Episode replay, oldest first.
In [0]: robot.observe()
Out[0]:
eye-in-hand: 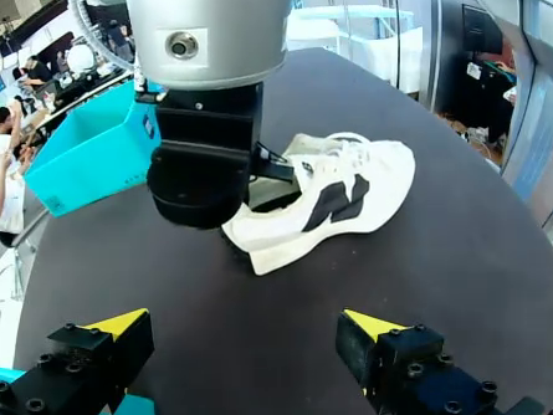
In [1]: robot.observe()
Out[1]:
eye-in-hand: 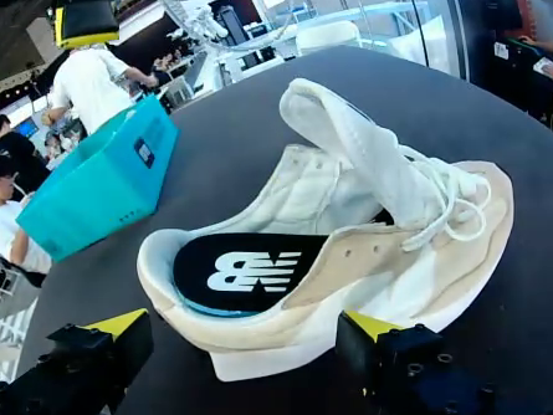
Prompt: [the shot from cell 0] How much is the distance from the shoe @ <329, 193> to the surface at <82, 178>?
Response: Somewhere around 0.477 m.

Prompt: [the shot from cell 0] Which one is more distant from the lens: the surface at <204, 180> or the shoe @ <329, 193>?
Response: The shoe @ <329, 193> is deeper.

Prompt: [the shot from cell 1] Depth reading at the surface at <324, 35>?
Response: Close to 1.407 m.

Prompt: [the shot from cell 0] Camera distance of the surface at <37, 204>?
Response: Looks like 1.013 m.

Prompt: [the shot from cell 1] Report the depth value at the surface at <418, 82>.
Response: I'd estimate 0.430 m.

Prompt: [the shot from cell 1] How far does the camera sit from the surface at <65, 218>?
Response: About 0.361 m from the camera.

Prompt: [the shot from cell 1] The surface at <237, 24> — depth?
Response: About 2.798 m.

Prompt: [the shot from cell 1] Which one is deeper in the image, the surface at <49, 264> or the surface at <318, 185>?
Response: The surface at <49, 264> is the farther one.

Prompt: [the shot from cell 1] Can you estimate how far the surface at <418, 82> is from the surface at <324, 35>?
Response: I get 1.295 m.

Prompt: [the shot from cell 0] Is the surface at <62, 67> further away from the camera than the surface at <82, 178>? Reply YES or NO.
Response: YES

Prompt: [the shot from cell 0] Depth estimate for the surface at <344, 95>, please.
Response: I'd say 0.621 m.

